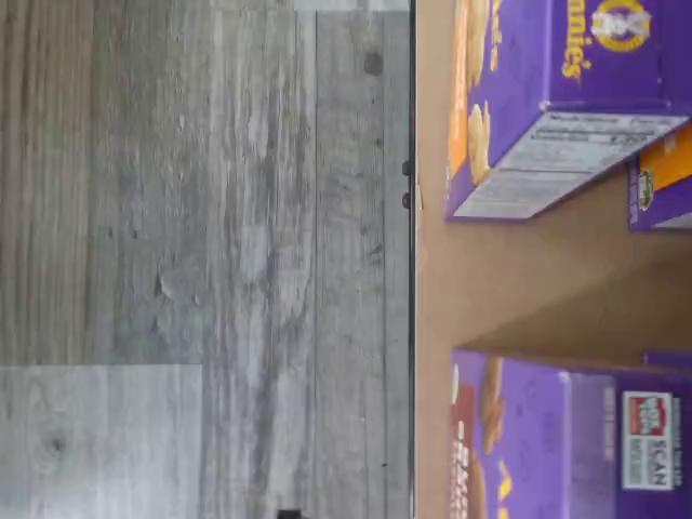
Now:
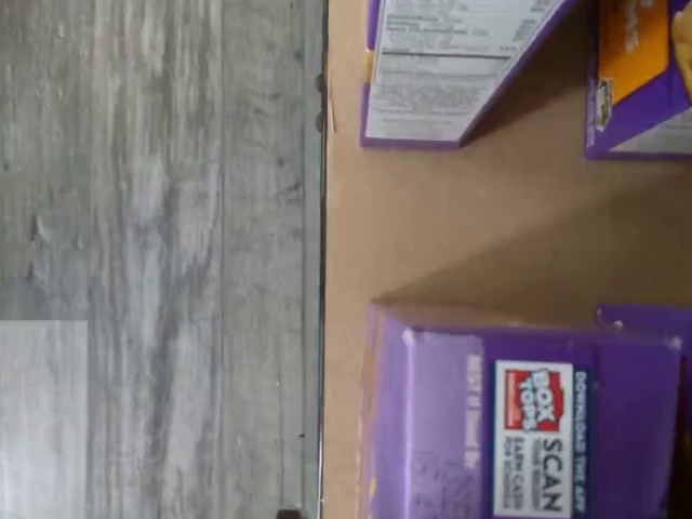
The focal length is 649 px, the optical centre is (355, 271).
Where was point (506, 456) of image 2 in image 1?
[630, 451]
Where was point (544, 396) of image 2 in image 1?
[654, 413]
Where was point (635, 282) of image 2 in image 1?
[674, 333]
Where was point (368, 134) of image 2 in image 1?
[456, 214]
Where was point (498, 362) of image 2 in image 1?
[625, 392]
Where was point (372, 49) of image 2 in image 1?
[492, 166]
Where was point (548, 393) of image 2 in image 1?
[657, 411]
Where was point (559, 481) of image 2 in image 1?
[664, 466]
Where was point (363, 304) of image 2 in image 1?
[447, 351]
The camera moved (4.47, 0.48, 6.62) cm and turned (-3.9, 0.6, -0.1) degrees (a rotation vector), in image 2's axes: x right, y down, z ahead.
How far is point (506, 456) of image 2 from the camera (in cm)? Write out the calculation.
In image 1: (630, 451)
Lens distortion: small
With the camera's turn undone = (630, 451) rotated by (3.9, -0.6, 0.1) degrees = (617, 404)
Shift in x = 617 - 506 = 111 px
Pixels from centre = 617 - 355 = 262 px
Depth = (focal length × move right - pixels from centre × move ahead) / shift = (649 × 4.47 - 262 × 6.62) / 111 = (2901.03 - 1734.44) / 111 = 1166.59 / 111 = 10.5 cm
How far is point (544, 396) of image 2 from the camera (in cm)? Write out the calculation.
In image 1: (654, 413)
Lens distortion: small
With the camera's turn undone = (654, 413) rotated by (3.9, -0.6, 0.1) degrees = (642, 367)
Shift in x = 642 - 544 = 98 px
Pixels from centre = 642 - 355 = 287 px
Depth = (focal length × move right - pixels from centre × move ahead) / shift = (649 × 4.47 - 287 × 6.62) / 98 = (2901.03 - 1899.94) / 98 = 1001.09 / 98 = 10.2 cm
